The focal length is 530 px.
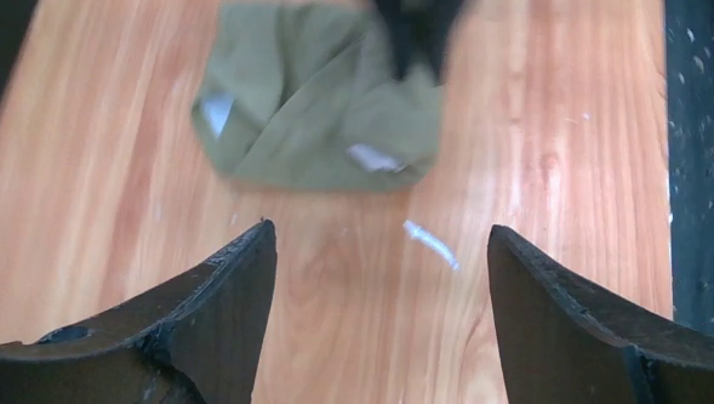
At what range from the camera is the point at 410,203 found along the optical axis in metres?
0.259

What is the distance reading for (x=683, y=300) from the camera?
9.71 inches

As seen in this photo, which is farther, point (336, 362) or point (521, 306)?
point (336, 362)

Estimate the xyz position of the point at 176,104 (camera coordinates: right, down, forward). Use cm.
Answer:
(-9.9, -5.3, 29.1)

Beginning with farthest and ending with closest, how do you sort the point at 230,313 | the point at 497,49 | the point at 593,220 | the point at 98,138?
the point at 98,138
the point at 497,49
the point at 593,220
the point at 230,313

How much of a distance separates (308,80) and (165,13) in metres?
0.101

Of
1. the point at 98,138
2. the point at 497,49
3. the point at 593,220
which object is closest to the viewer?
the point at 593,220

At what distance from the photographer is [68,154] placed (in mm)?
294

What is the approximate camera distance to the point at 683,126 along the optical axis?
10.45 inches

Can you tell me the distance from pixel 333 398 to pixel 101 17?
253 mm

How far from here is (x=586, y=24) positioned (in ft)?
0.871

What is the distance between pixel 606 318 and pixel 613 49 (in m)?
0.222

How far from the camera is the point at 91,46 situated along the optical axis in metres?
0.309

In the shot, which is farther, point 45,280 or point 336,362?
point 45,280

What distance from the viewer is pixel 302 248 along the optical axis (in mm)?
262

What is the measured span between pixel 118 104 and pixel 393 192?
163 millimetres

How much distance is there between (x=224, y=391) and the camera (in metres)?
0.103

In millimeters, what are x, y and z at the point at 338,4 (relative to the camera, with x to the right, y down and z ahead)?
(-10, -111, 291)

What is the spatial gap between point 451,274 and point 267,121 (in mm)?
124

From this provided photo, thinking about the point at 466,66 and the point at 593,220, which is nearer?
the point at 593,220

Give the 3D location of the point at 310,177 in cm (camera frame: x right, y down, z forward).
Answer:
(-2.3, -1.3, 26.9)

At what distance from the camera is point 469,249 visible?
24.9 cm
